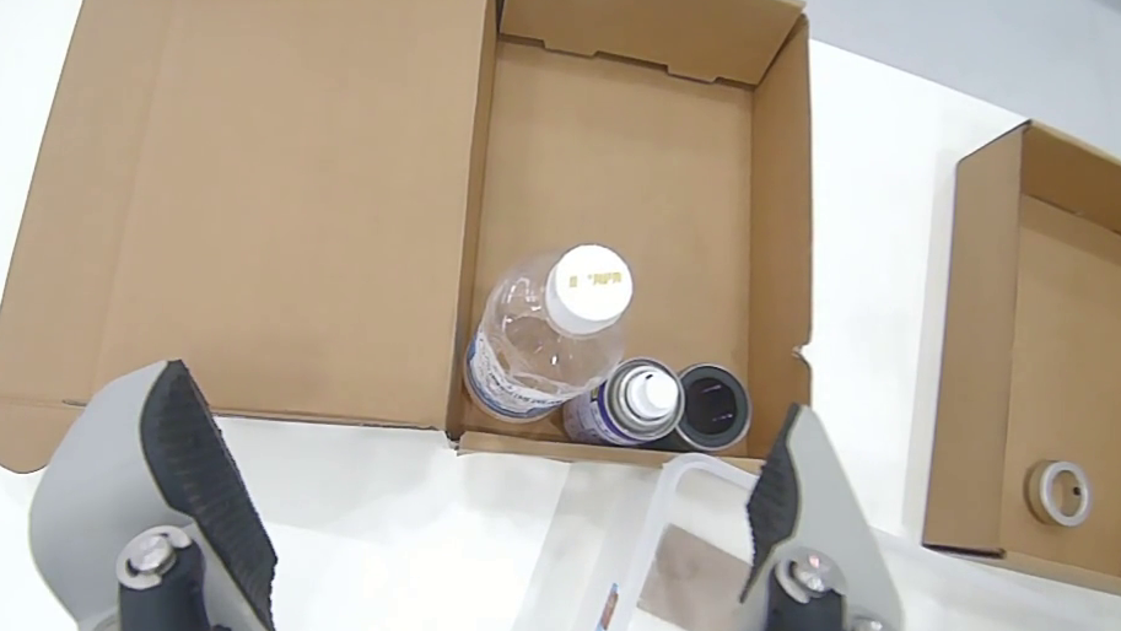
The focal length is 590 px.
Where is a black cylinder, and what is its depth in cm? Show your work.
Location: (715, 408)
Endpoints: (704, 452), (721, 367)
Size in pixels = √((721 - 704)² + (452 - 367)²) = 87 px
Real size ≈ 5.0 cm
Depth = focal length · real size / size in pixels = 590 · 5.0 / 87 = 33.9 cm
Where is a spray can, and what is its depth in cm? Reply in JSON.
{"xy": [630, 403], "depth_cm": 29.4}
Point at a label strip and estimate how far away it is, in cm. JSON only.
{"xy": [602, 629], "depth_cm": 37.0}
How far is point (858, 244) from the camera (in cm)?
45.1
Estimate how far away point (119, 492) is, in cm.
8.8
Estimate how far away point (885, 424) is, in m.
0.433
